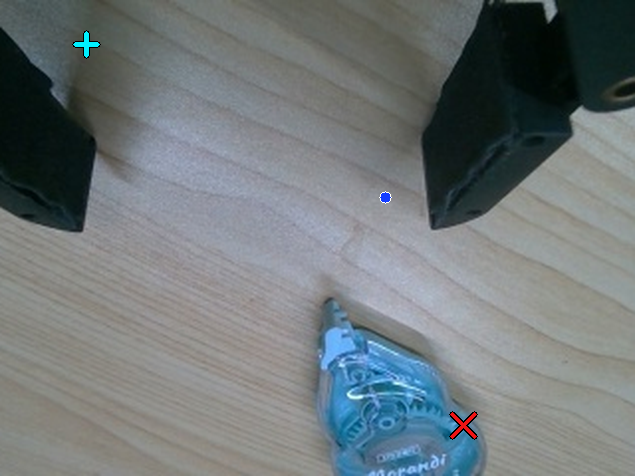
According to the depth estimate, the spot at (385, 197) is 0.11 meters from the camera.
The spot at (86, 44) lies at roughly 0.09 meters from the camera.
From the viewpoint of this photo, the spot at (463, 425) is 0.14 meters away.
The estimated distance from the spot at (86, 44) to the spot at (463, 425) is 0.15 meters.
